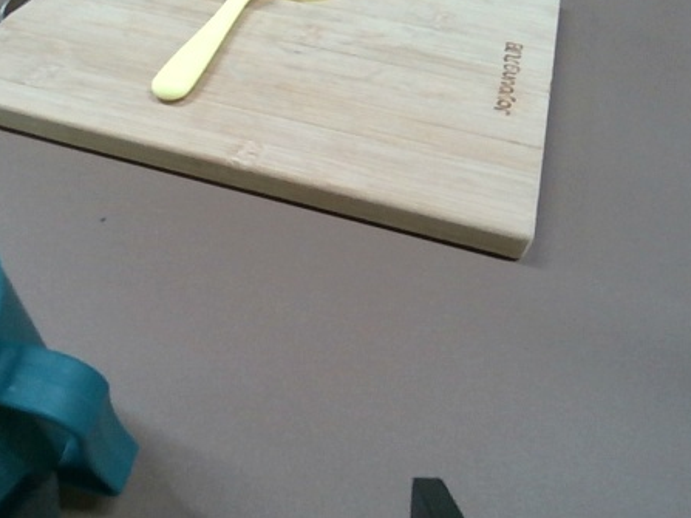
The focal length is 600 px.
Operator: Would you say the gripper sits to the left of the handle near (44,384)? Answer yes or no.
Robot: no
Operator: Considering the location of the cutting board near (384,102), what displacement along the camera's left/right, up/down and forward/back would the handle near (44,384) need to reach it?
Robot: 0.121 m right, 0.126 m up, 0.174 m forward
